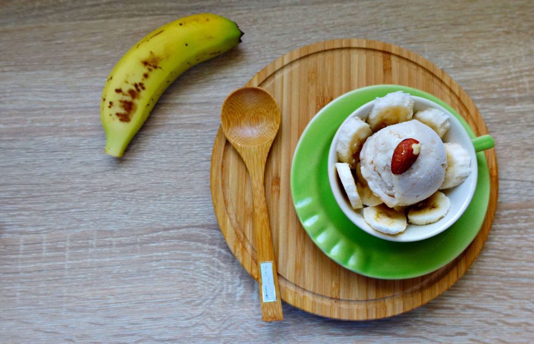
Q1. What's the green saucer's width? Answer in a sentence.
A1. To fit around the green saucer, the fingers should spread 0.140 m.

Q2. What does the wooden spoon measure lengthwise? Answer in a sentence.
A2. In the real world, the longest dimension of the wooden spoon is about 0.177 m.

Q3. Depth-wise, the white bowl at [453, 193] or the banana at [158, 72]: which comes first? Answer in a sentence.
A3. Of the two, the white bowl at [453, 193] and the banana at [158, 72], the one nearest the camera is the white bowl.

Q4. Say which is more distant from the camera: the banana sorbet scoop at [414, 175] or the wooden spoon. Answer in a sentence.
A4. Between the wooden spoon and the banana sorbet scoop at [414, 175], the one that lies farther from the camera is the wooden spoon.

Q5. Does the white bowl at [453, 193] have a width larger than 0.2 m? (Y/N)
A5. N

